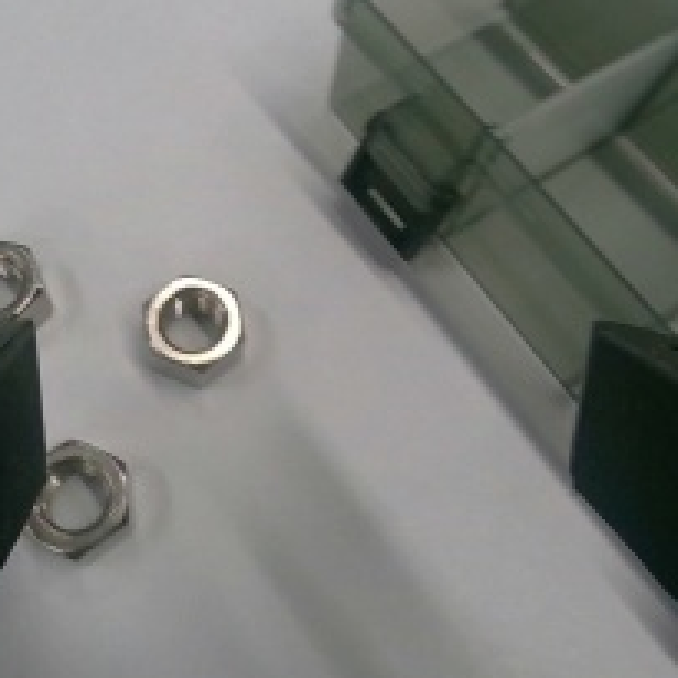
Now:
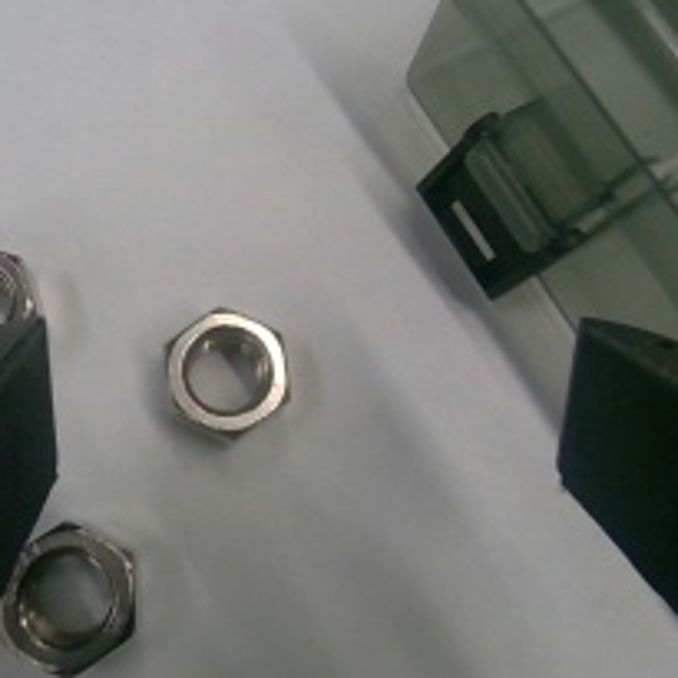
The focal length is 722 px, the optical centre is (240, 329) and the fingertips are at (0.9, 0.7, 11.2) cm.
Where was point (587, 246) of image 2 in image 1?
[466, 205]
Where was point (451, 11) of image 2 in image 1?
[347, 43]
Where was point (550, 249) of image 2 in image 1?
[435, 206]
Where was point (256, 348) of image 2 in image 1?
[214, 302]
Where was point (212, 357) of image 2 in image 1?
[181, 310]
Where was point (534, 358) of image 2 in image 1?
[449, 309]
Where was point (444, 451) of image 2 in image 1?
[379, 381]
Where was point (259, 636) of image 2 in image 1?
[233, 533]
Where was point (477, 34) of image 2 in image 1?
[367, 59]
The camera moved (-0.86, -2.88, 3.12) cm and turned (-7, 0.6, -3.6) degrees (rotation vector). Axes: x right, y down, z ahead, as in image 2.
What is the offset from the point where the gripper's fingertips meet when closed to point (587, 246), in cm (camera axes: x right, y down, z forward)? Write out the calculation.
Same point in image 1: (466, 205)
Lens distortion: small
With the camera's turn undone = (466, 205) rotated by (7, -0.6, 3.6) degrees = (474, 127)
Disparity in y = 127 − 246 = -119 px
Pixels from centre = 127 − 329 = -202 px
Depth = (focal length × move down − pixels from centre × move ahead) ÷ disparity = (722 × (-2.88) − (-202) × 3.12) ÷ (-119) = (-2079.36 − (-630.24)) ÷ (-119) = -1449.12 ÷ (-119) = 12.2 cm
Right of the camera = (x − centre x) × depth ÷ focal length = (587 − 240) × 12.2 ÷ 722 = 5.9 cm
Down from the camera = (y − centre y) × depth ÷ focal length = (246 − 329) × 12.2 ÷ 722 = -1.4 cm
From the fingertips = (right, down, depth) − fingertips = (5.9, -1.4, 12.2) − (0.9, 0.7, 11.2) = (5.0, -2.1, 1.0) cm
Would closing now pinch that exact spot? no
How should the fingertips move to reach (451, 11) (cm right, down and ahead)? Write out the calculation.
Same point in image 1: (347, 43)
Lens distortion: small
With the camera's turn undone = (347, 43) rotated by (7, -0.6, 3.6) degrees = (367, -56)
Disparity in x = 367 − 451 = -84 px
Pixels from centre = 367 − 240 = 127 px
Depth = (focal length × move right − pixels from centre × move ahead) ÷ disparity = (722 × (-0.86) − 127 × 3.12) ÷ (-84) = (-620.92 − 396.24) ÷ (-84) = -1017.16 ÷ (-84) = 12.1 cm
Right of the camera = (x − centre x) × depth ÷ focal length = (451 − 240) × 12.1 ÷ 722 = 3.5 cm
Down from the camera = (y − centre y) × depth ÷ focal length = (11 − 329) × 12.1 ÷ 722 = -5.3 cm
From the fingertips = (right, down, depth) − fingertips = (3.5, -5.3, 12.1) − (0.9, 0.7, 11.2) = (2.6, -6.0, 0.9) cm
Would closing now pinch that exact spot? no
